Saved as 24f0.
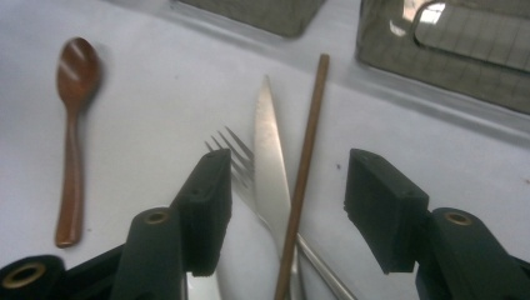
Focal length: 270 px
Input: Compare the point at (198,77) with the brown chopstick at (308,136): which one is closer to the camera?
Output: The brown chopstick at (308,136).
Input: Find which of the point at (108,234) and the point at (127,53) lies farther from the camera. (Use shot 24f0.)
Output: The point at (127,53).
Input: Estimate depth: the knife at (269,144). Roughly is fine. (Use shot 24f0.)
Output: 7 inches.
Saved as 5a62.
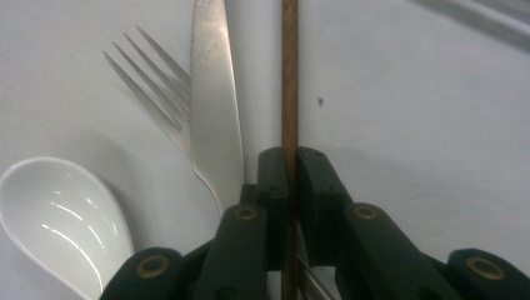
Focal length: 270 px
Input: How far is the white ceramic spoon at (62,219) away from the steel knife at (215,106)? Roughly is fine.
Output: 3 inches.
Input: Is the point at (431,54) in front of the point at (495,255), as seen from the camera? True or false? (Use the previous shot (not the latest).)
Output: False.
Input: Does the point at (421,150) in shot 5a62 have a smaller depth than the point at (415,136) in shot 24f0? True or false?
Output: True.
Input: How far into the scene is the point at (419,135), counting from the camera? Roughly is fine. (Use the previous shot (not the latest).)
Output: 7 inches.
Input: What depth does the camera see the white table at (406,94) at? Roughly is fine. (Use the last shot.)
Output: 4 inches.
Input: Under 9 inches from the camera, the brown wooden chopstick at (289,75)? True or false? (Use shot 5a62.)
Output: True.
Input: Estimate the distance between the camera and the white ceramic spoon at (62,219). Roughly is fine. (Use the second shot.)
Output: 4 inches.
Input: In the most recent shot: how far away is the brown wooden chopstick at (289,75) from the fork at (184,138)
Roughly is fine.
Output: 2 inches.
